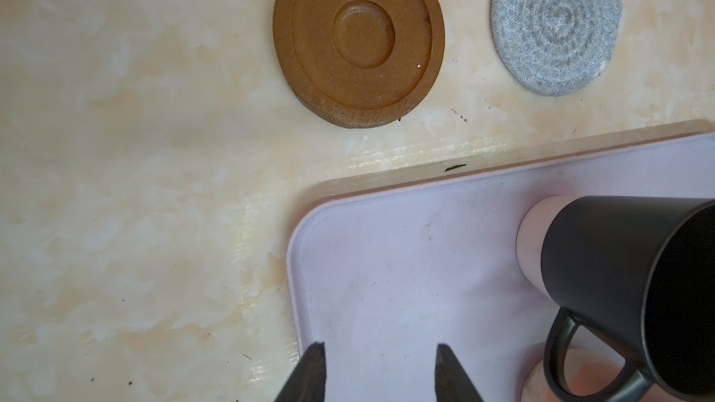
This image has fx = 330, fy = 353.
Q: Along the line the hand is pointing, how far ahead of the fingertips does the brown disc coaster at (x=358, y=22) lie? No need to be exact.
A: Approx. 17 cm.
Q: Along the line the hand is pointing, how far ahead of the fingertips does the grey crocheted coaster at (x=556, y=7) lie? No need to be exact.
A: Approx. 20 cm.
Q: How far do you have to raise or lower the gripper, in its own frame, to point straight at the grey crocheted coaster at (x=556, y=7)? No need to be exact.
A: Up by 8 cm.
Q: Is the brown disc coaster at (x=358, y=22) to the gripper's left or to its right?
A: Left.
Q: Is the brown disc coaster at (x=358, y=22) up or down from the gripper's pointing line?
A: Up.
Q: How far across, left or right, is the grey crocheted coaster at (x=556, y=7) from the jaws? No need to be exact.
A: Right by 13 cm.
